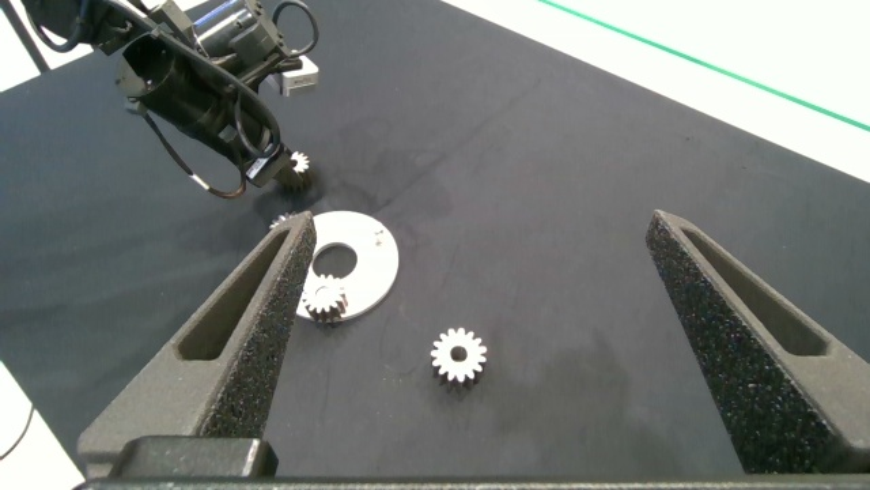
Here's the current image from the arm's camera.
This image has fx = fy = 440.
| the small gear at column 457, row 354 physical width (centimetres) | 5 |
